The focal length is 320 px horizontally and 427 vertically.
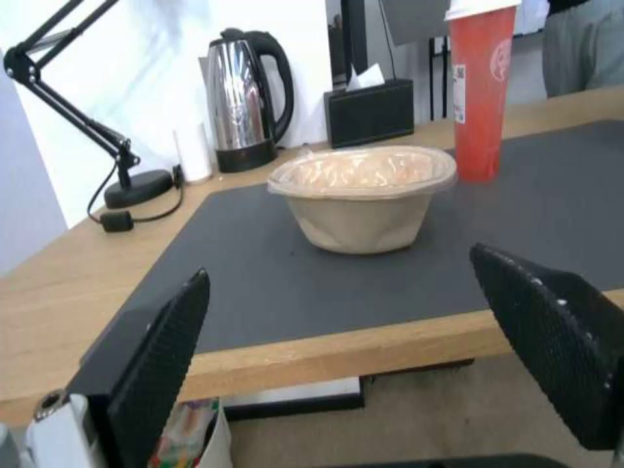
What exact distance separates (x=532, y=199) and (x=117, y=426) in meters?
0.454

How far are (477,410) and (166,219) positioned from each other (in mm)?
1176

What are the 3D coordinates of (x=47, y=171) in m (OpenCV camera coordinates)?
(-0.752, -0.142, 0.899)

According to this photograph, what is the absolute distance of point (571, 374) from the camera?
7.7 cm

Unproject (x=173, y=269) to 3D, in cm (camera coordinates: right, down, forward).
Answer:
(-17.6, 3.0, 40.6)

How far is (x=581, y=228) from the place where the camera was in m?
0.324

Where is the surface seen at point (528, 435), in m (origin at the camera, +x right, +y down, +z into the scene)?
(0.740, 0.504, 1.080)

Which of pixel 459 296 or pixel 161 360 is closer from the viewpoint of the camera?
pixel 161 360

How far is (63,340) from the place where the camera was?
326 millimetres

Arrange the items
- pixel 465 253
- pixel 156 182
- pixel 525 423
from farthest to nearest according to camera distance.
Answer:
pixel 525 423 → pixel 156 182 → pixel 465 253

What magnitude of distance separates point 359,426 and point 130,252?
0.995m

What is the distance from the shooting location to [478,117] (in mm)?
424

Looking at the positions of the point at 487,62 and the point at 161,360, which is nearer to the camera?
the point at 161,360

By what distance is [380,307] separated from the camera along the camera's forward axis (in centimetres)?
27.9

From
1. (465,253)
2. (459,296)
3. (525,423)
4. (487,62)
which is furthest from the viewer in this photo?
(525,423)

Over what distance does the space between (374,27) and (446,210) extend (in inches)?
99.59

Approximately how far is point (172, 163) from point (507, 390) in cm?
133.6

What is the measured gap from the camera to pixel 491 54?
393 mm

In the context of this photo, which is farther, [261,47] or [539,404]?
[539,404]

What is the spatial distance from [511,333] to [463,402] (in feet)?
4.280

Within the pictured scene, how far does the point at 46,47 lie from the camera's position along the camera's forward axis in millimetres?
603

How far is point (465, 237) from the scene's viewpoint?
0.346 meters

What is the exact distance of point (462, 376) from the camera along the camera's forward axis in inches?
51.27
